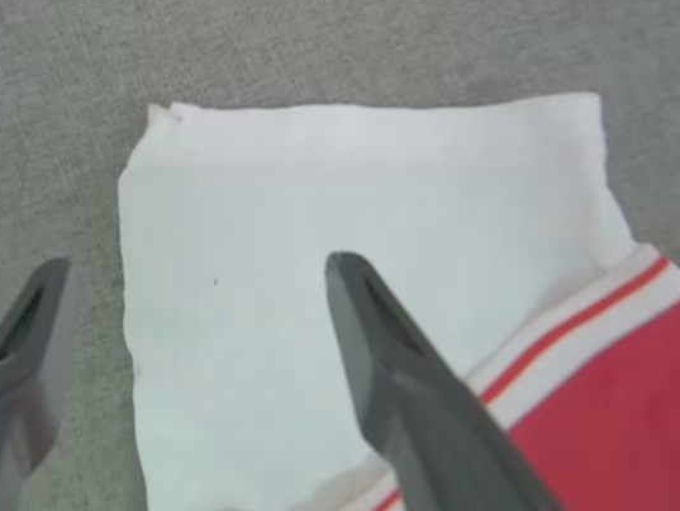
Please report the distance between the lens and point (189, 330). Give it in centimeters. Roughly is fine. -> 20
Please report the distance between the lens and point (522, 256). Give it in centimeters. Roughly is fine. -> 21
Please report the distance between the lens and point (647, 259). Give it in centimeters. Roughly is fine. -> 22
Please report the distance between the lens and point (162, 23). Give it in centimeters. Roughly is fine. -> 21
